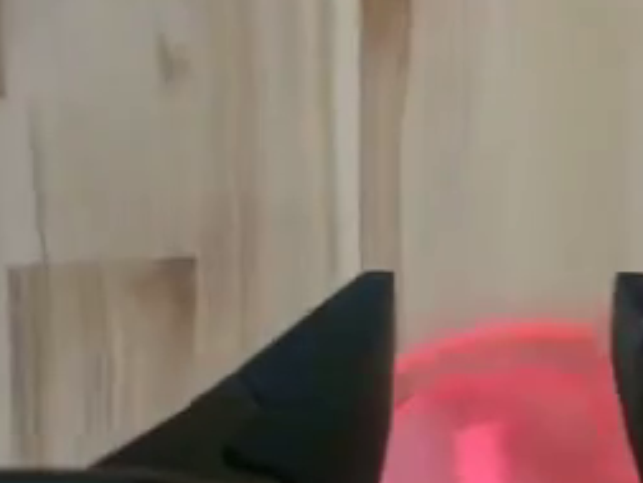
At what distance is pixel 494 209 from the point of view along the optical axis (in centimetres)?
24.8

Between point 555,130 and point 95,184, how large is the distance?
5.34 inches

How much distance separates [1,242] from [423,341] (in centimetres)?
11.6

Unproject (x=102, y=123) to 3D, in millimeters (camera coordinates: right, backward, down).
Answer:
(-55, -217, -30)

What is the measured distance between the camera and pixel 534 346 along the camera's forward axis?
0.841ft

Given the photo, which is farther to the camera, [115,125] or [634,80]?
[634,80]

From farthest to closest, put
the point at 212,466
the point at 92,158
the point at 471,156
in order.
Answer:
the point at 471,156 → the point at 92,158 → the point at 212,466

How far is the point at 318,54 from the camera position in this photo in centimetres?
22.9

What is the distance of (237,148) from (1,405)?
8.5cm

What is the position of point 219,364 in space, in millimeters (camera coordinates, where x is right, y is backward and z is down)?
(-26, -231, 33)

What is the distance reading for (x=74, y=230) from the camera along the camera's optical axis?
0.714 ft

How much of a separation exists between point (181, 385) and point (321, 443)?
16.8 cm

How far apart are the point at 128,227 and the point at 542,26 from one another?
0.446ft

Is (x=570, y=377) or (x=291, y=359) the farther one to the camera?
(x=570, y=377)

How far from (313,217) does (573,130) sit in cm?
8.8

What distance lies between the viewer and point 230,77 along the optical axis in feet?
0.734

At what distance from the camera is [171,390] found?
0.748ft

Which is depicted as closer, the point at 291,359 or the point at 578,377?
the point at 291,359

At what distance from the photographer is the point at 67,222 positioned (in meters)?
0.217

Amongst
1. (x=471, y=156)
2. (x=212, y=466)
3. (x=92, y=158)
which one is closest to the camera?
(x=212, y=466)

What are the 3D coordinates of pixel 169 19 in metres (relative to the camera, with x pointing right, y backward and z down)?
(-0.039, -0.218, -0.058)

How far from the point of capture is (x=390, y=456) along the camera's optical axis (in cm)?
24.6

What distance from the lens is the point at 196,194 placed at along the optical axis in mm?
225
